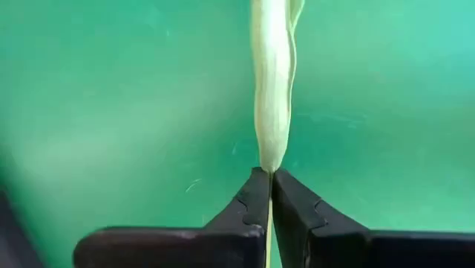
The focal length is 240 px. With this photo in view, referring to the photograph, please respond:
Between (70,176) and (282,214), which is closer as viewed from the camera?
(282,214)

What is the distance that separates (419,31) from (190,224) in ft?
0.626

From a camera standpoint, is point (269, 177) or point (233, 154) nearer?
point (269, 177)

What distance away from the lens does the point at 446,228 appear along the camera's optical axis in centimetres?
16.0

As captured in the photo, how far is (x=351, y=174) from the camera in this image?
0.158m

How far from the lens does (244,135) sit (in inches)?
6.15

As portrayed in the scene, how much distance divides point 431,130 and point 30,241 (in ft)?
0.933

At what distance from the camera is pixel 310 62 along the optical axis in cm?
14.9

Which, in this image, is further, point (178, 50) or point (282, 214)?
point (178, 50)

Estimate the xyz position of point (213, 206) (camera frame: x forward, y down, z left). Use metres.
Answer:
(0.163, 0.048, 0.018)

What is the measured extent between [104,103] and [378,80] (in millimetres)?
176

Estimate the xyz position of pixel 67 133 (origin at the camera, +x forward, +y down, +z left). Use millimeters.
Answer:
(160, -2, 116)

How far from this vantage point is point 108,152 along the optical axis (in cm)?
16.1

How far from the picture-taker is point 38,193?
0.166 m

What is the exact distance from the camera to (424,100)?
150 millimetres

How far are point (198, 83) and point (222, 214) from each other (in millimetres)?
106

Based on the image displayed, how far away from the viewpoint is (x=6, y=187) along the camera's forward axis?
0.544 feet

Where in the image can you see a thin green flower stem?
(274, 88)
